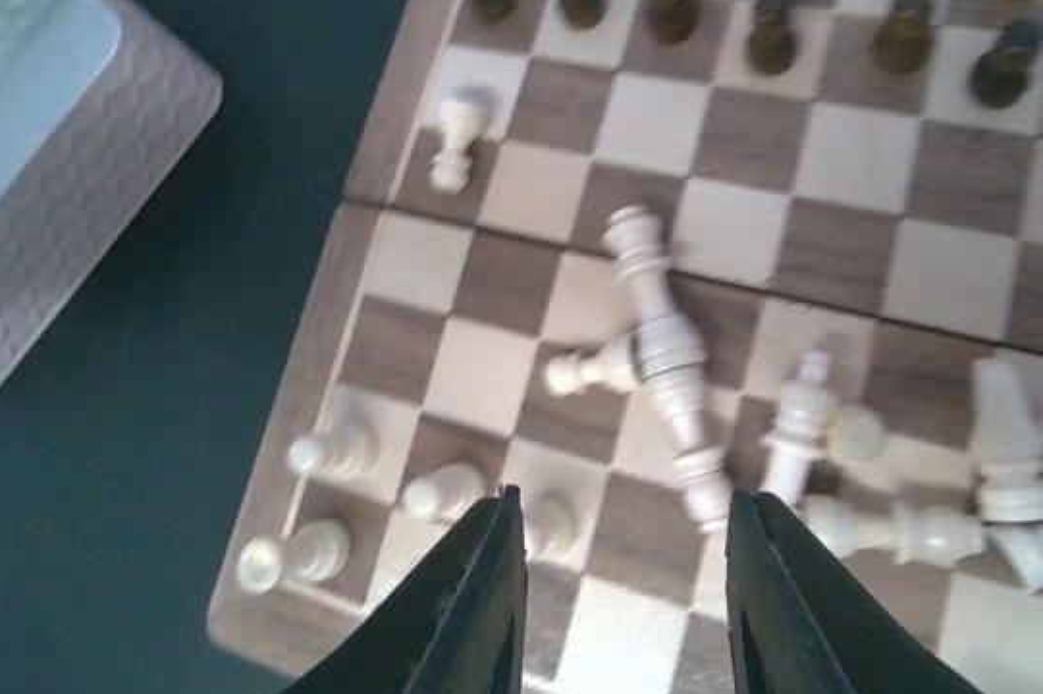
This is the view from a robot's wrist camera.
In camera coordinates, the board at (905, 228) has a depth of twenty-one centimetres.
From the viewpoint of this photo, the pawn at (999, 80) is twenty centimetres away.
